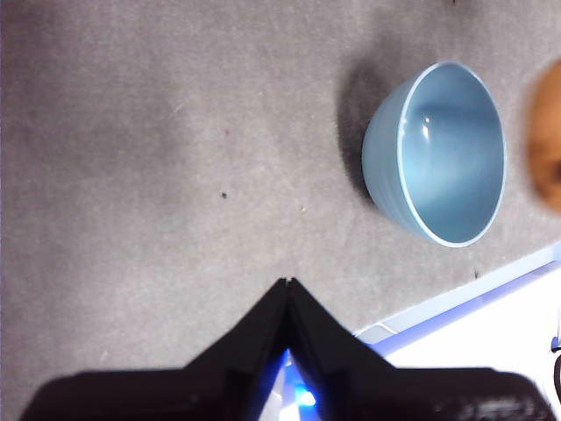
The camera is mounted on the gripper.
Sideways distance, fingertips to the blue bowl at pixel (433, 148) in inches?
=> 4.7 right
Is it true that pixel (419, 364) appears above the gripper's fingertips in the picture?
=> no
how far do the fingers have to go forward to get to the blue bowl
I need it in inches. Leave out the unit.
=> 8.6
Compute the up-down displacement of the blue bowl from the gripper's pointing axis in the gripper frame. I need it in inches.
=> 0.2 up
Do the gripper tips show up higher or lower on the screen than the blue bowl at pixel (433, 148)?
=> lower
